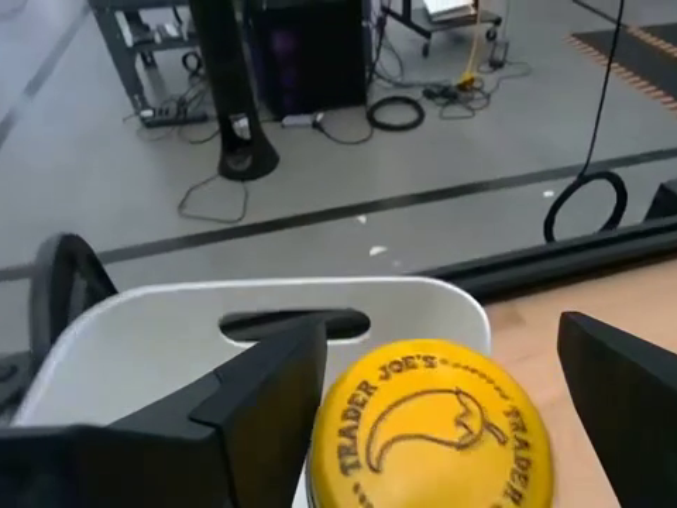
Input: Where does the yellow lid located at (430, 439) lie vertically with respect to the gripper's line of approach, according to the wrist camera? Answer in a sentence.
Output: To line the gripper up with the yellow lid located at (430, 439) in its own frame, it must move 0.2 cm down.
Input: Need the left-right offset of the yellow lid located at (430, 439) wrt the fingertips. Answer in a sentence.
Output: Taken left-right from the claw, the yellow lid located at (430, 439) is located 0.4 cm left.
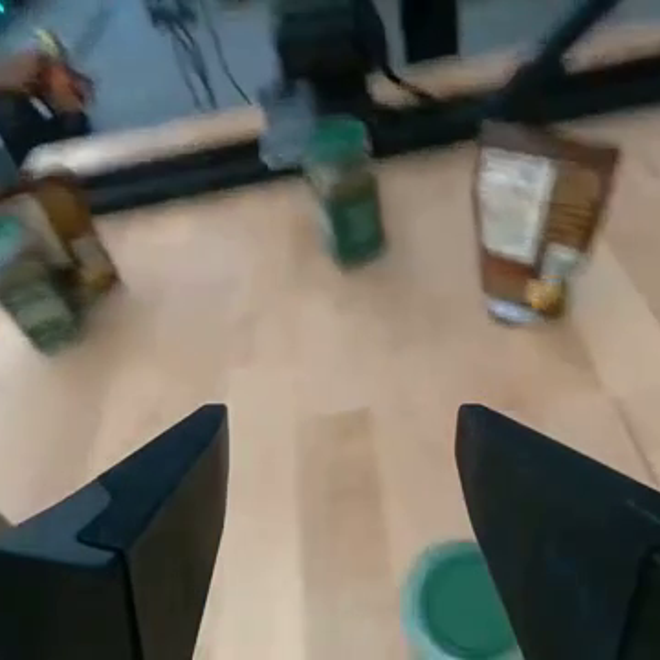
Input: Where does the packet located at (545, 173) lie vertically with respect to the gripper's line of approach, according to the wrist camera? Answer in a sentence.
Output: To line the gripper up with the packet located at (545, 173) in its own frame, it must move 2.8 cm up.
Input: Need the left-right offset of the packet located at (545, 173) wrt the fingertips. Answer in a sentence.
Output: Taken left-right from the claw, the packet located at (545, 173) is located 13.7 cm right.
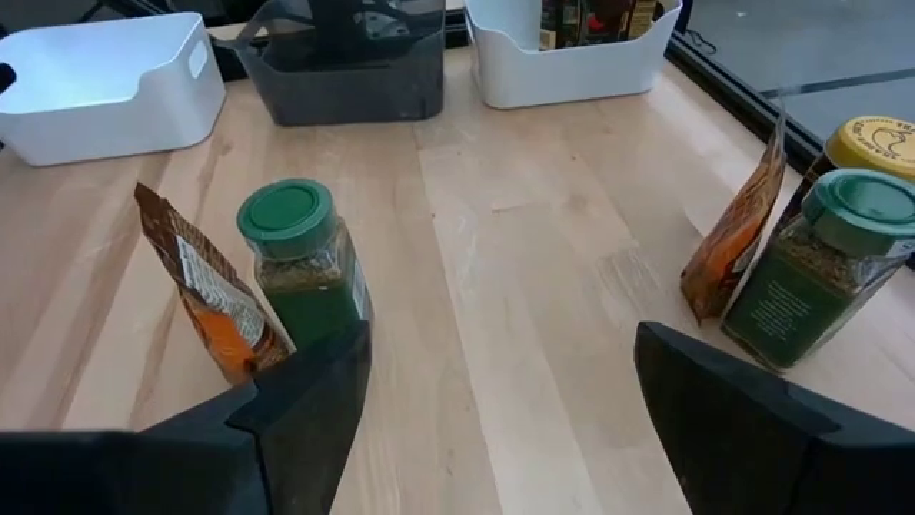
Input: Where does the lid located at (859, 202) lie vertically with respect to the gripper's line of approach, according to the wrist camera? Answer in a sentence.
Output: To line the gripper up with the lid located at (859, 202) in its own frame, it must move 0.9 cm up.
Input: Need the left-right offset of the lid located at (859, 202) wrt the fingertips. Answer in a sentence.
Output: Taken left-right from the claw, the lid located at (859, 202) is located 16.2 cm right.
